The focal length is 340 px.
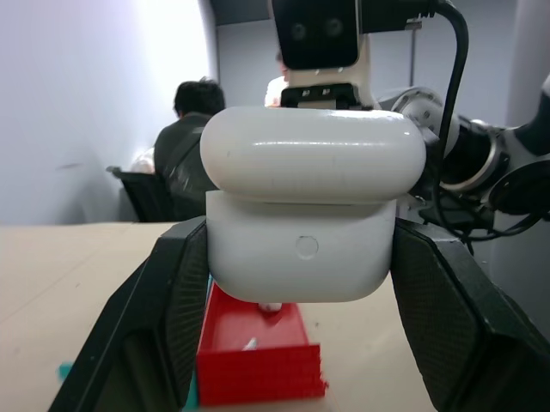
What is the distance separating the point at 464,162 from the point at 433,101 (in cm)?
6.9

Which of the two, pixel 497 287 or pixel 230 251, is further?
pixel 230 251

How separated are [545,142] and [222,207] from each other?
302mm

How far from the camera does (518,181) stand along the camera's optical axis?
286 millimetres

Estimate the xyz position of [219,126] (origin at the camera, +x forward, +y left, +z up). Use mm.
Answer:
(81, 13, 19)

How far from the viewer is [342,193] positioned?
0.265 feet

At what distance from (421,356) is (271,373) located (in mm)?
149

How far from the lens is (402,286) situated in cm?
8.8

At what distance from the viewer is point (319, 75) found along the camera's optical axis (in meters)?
0.188

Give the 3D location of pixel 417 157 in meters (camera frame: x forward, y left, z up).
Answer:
(0.079, -0.034, 0.011)

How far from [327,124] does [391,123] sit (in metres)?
0.015

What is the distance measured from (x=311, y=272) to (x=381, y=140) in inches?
1.45

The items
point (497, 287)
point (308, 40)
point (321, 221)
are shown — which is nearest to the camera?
point (497, 287)

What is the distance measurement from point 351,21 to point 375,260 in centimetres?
12.9

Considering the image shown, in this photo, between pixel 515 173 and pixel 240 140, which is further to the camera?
pixel 515 173

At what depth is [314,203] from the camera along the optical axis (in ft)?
0.279

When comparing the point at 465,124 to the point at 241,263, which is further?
the point at 465,124

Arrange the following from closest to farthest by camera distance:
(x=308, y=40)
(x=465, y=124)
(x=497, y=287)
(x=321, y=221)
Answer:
(x=497, y=287) → (x=321, y=221) → (x=308, y=40) → (x=465, y=124)

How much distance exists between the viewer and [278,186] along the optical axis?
0.262 ft

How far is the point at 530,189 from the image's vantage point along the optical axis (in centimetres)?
28.7

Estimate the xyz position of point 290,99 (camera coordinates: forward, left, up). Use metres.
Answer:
(0.192, -0.011, 0.061)

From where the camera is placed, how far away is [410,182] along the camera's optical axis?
0.079m

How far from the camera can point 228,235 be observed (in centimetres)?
8.9
